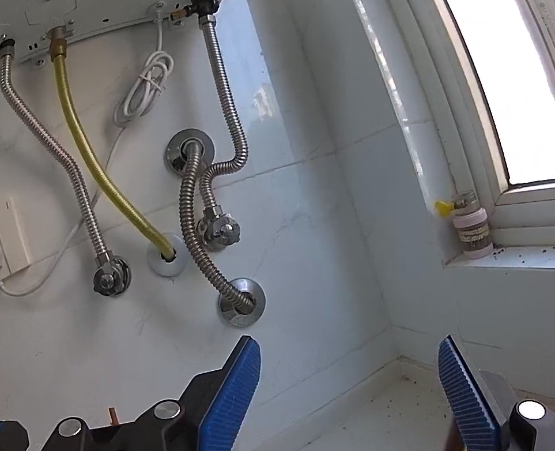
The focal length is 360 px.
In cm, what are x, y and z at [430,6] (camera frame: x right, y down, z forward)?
(18.3, -29.5, 37.0)

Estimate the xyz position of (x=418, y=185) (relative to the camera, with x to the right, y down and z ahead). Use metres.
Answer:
(0.172, -0.052, 0.410)

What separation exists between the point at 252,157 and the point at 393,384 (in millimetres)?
434

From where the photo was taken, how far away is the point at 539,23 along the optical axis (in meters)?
0.28

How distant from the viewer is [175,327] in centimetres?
43.2

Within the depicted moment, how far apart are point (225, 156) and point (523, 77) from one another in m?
0.39

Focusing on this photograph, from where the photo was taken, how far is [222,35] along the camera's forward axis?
477mm

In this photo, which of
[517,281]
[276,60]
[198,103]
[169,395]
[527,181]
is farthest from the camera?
[276,60]

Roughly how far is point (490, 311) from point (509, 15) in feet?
1.22

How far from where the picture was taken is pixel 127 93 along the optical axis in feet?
1.38

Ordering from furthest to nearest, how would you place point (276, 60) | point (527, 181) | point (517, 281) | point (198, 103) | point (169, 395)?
point (276, 60), point (198, 103), point (169, 395), point (527, 181), point (517, 281)

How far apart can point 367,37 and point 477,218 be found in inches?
10.51

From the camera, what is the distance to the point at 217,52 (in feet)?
1.34

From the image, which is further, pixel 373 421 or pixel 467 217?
pixel 373 421

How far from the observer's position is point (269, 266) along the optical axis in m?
0.48

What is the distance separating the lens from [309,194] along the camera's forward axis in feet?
1.69

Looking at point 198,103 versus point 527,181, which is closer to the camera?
point 527,181

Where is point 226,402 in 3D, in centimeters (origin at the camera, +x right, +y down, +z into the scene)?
(-1.5, 4.7, 8.7)

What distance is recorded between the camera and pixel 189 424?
0.07m

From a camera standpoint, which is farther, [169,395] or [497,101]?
[169,395]

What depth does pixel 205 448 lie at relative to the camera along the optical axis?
70 mm

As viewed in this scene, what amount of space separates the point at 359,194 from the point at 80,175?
0.39 m

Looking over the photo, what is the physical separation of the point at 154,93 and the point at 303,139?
0.23 meters
